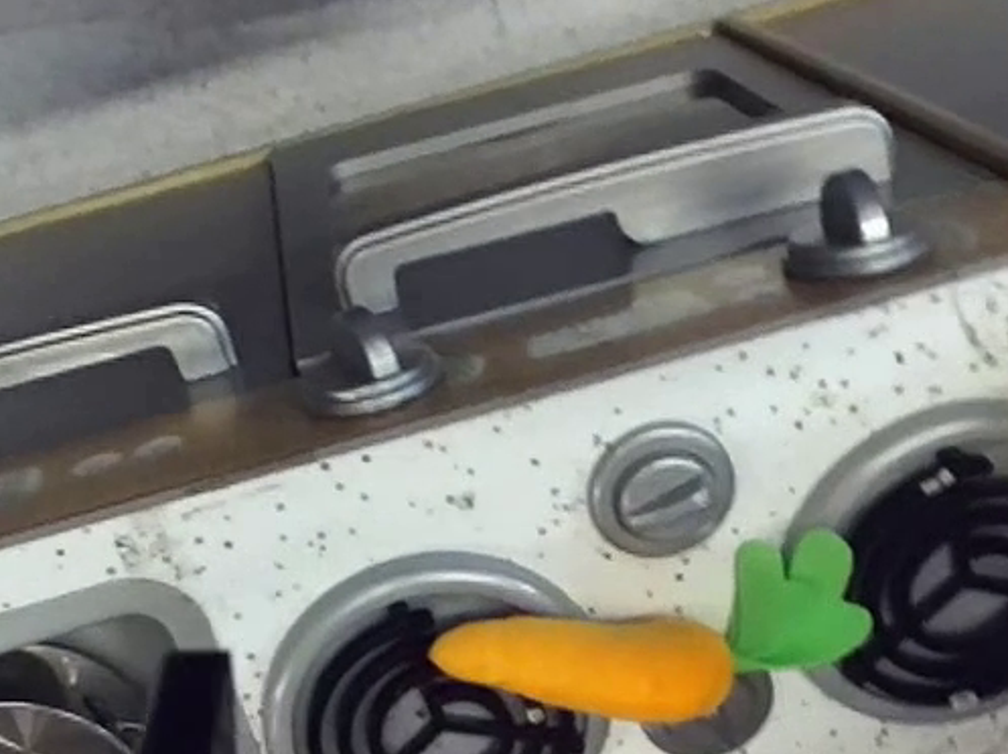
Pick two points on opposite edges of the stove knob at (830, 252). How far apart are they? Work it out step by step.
Real span ≈ 4.0 cm
Endpoints: (796, 280), (886, 208)
Span in pixels = √((886 - 796)² + (280 - 208)²) = 115 px
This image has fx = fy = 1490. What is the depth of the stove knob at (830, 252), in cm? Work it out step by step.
Depth = focal length × real span / span in pixels = 1490 × 4.0 / 115 = 51.8 cm
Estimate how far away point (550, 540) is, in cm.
55.3
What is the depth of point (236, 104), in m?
1.057
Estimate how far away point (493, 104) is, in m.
0.984
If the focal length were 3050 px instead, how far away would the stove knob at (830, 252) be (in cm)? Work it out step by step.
Depth = focal length × real span / span in pixels = 3050 × 4.0 / 115 = 106.1 cm
